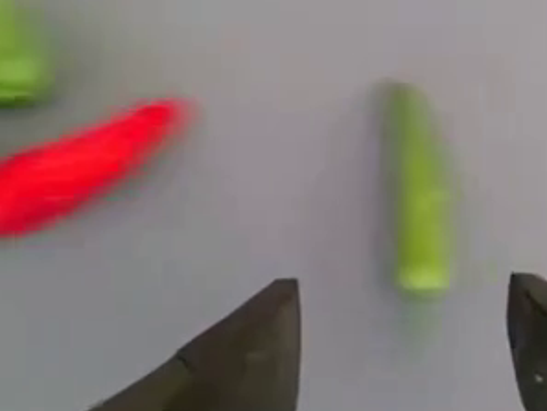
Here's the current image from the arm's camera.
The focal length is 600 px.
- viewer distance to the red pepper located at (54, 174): 139 mm
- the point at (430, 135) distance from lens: 163 mm
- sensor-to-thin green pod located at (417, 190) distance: 159 mm
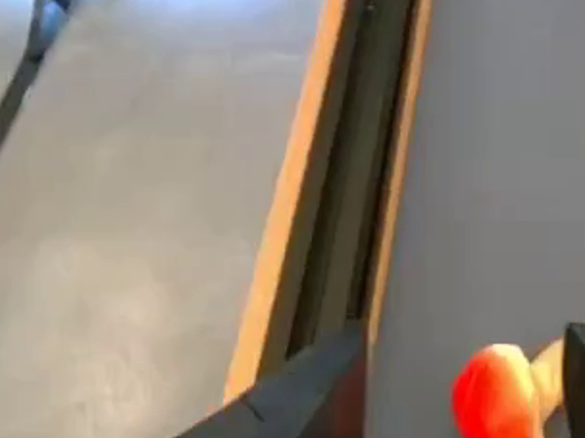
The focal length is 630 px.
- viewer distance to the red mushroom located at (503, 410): 126 mm
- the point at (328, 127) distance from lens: 181 mm
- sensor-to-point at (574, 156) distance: 167 mm
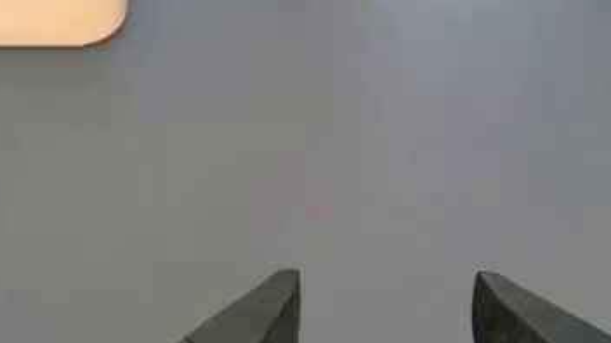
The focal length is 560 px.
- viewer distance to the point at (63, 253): 227 mm
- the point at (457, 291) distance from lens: 232 mm
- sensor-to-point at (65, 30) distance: 273 mm
